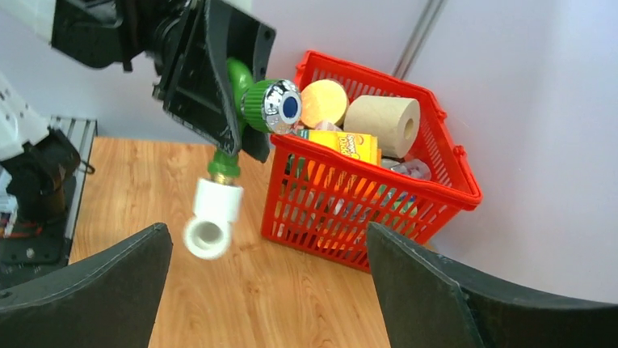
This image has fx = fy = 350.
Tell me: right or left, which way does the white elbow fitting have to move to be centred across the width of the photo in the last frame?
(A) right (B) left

(A) right

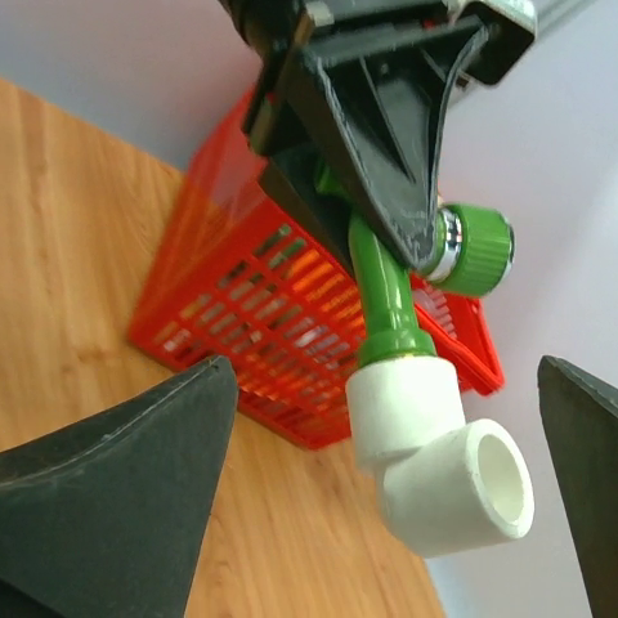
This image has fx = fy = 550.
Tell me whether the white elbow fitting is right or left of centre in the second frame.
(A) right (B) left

(A) right

